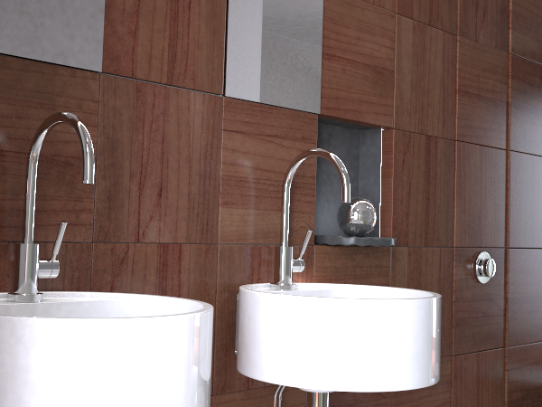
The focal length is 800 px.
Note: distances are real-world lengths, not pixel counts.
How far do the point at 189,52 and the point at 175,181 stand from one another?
27 centimetres

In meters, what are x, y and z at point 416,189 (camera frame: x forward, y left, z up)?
(2.26, -0.41, 0.04)

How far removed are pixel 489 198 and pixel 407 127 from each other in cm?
48

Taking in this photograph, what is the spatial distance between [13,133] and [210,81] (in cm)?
48

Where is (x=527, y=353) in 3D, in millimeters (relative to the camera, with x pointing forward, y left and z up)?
(2710, -855, -497)

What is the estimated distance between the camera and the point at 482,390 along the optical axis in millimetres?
2506

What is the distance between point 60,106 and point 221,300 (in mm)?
552

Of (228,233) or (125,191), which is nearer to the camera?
(125,191)

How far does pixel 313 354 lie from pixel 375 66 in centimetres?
93

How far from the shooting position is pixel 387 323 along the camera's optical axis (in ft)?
4.86

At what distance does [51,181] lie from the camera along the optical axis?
1417 mm

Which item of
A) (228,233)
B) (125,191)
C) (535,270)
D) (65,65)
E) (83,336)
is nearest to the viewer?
(83,336)

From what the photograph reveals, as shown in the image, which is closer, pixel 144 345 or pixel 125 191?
pixel 144 345

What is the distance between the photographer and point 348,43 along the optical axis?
6.68 feet

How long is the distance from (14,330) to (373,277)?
1.25m

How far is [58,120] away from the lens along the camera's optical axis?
4.17 feet

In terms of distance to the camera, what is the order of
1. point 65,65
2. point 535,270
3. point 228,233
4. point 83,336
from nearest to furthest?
point 83,336, point 65,65, point 228,233, point 535,270

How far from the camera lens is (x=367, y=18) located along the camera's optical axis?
6.87 feet

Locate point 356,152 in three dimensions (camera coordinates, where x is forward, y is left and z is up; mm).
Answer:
(2247, -239, 143)

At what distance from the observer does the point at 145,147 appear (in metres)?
1.57

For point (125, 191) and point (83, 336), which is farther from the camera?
point (125, 191)

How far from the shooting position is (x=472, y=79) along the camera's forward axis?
2472 mm

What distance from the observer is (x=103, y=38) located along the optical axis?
4.90 feet
